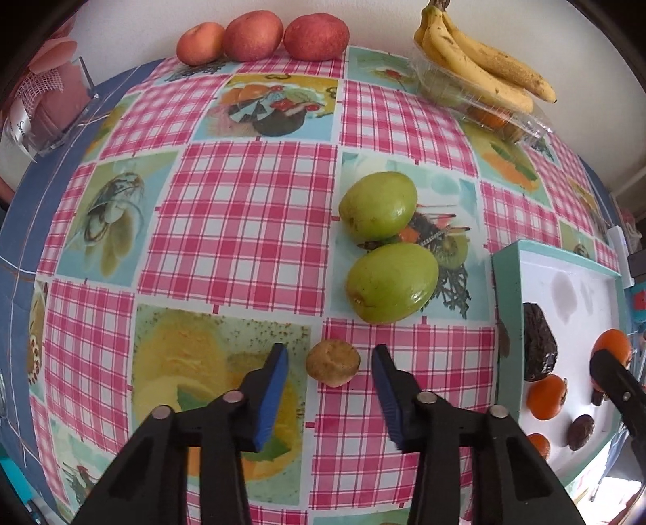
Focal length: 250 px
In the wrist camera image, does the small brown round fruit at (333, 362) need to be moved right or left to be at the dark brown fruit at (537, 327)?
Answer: Right.
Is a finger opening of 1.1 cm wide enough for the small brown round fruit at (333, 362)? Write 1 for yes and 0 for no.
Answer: 0
